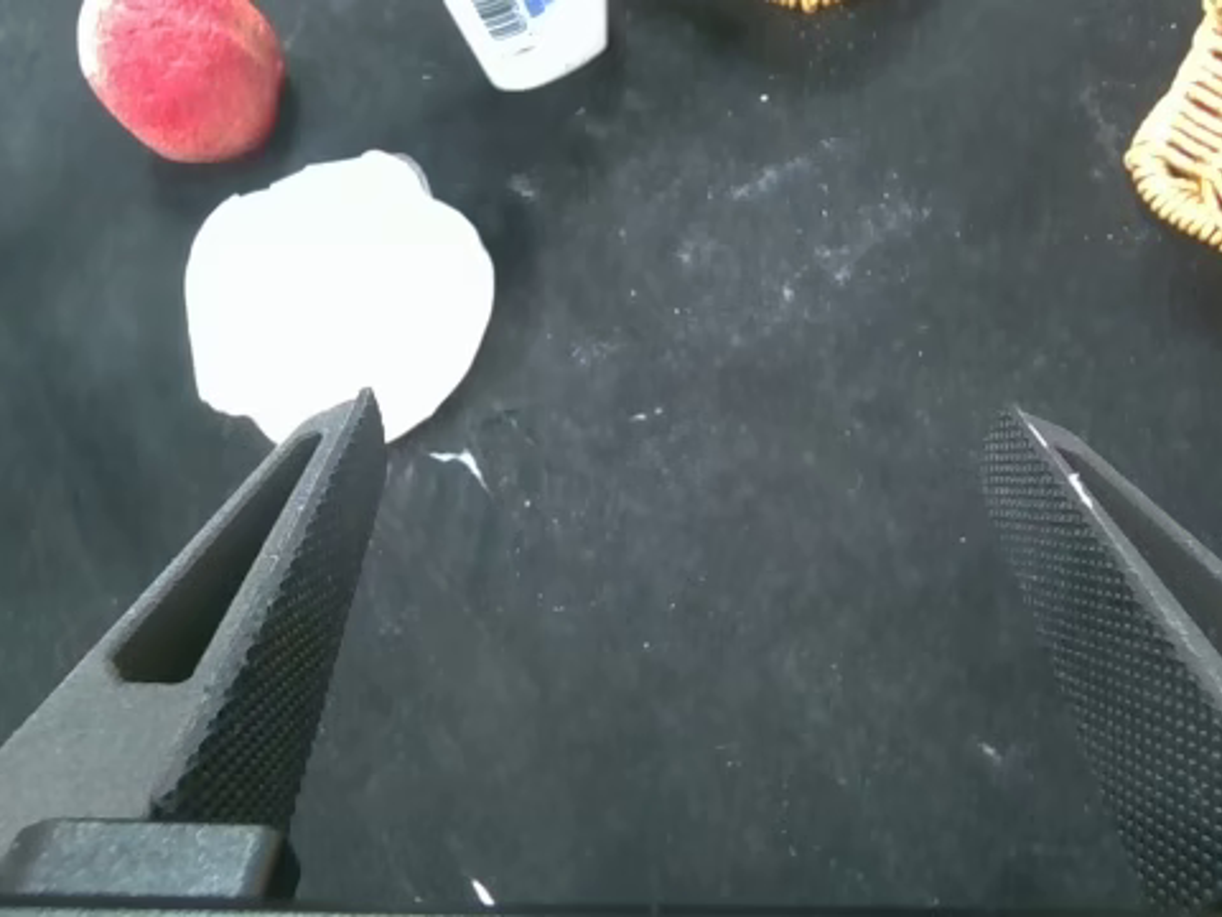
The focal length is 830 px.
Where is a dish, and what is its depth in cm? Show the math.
Position in the image: (342, 291)
Endpoints: (187, 299), (492, 293)
Span in the image = sqrt((492 - 187)^2 + (299 - 293)^2) = 305 px
Actual span: about 10.5 cm
Distance from the camera = focal length * actual span / span in the image = 830 * 10.5 / 305 = 28.6 cm
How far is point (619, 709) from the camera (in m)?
0.231
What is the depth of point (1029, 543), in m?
0.116
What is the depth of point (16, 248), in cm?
37.4
